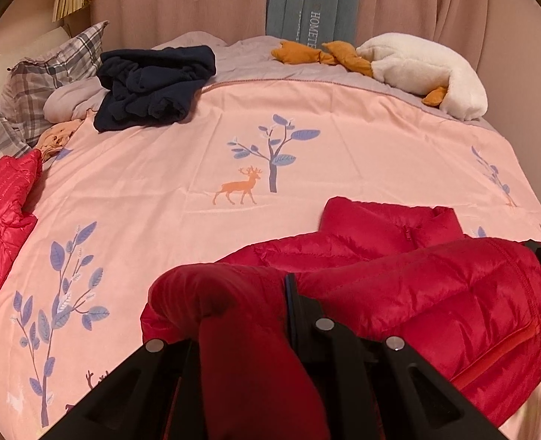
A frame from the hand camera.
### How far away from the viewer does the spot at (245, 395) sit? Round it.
Close to 5 centimetres.

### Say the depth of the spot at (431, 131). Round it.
The spot at (431, 131) sits about 46 centimetres away.

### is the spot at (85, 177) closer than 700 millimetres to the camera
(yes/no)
Yes

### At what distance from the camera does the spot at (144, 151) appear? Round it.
Close to 36 centimetres.

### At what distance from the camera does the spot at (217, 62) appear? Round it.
Roughly 61 centimetres from the viewpoint.

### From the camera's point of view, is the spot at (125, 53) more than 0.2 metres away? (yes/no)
Yes

